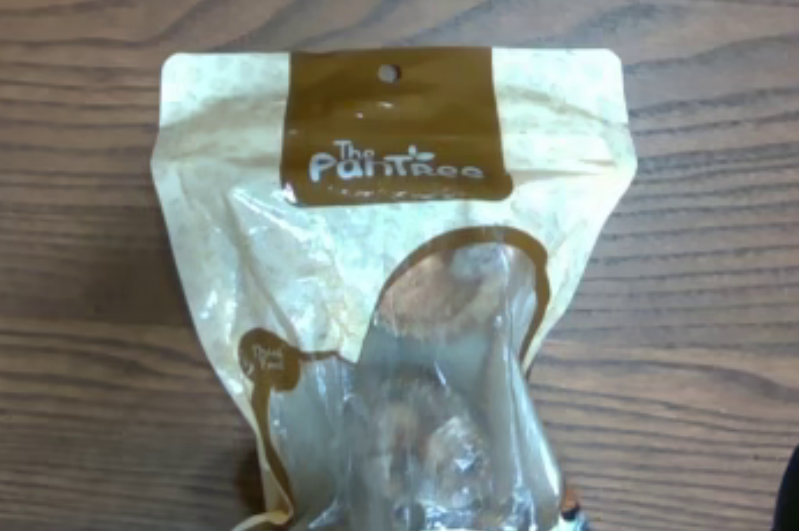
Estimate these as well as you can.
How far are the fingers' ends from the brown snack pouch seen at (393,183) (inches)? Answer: I estimate 5.5in.
